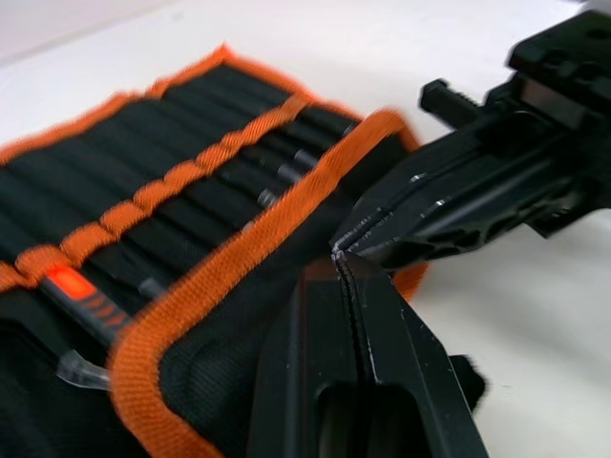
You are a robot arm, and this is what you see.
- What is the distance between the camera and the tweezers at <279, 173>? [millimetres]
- 155 millimetres.
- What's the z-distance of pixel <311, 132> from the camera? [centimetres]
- 17.3 centimetres.
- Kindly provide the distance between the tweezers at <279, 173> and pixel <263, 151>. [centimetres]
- 1.6 centimetres.
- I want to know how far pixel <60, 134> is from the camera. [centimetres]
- 16.7 centimetres.
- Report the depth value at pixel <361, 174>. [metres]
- 0.149 metres.
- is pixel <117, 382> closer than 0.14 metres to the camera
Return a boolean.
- True
